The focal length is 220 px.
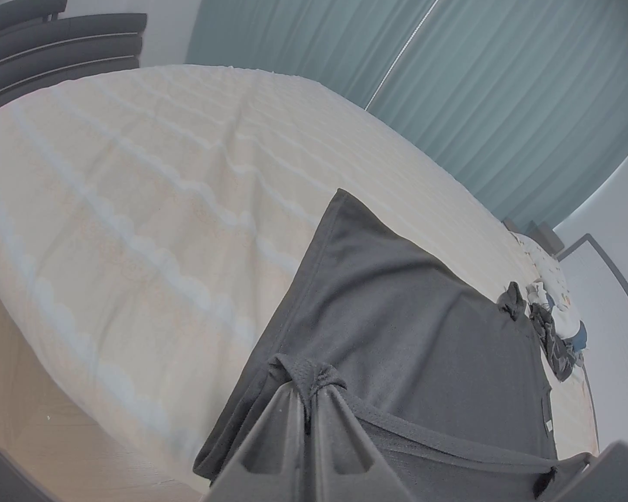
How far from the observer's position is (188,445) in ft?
0.283

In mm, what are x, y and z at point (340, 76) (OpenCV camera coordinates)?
(183, -1190, 1328)

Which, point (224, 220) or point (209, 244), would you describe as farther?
point (224, 220)

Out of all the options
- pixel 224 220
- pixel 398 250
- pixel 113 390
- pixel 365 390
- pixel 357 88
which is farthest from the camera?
pixel 357 88

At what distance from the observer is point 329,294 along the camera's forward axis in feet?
0.586

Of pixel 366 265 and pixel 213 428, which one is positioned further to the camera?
pixel 366 265

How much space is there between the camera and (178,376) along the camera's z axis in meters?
0.104

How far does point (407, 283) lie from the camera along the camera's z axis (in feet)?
0.797

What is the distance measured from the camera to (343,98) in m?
1.106

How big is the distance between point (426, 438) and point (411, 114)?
1692 mm

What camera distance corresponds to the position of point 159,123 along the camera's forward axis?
248mm

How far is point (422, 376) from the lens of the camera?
0.554ft

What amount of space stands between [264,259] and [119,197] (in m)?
0.141

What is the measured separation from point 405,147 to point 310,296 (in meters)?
0.989

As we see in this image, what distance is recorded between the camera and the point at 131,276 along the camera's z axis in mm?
124

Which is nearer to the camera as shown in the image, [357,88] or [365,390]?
[365,390]

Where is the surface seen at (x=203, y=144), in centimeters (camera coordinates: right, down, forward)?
(-13.8, -13.7, 25.4)

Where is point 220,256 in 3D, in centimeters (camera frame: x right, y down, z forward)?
(-7.3, 0.3, 16.7)

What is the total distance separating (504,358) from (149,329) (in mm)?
425

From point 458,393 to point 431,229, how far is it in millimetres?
319

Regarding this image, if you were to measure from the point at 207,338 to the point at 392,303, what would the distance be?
16.7 cm

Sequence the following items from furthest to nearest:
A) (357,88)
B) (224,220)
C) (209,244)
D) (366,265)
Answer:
1. (357,88)
2. (366,265)
3. (224,220)
4. (209,244)

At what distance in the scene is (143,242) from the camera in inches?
5.60
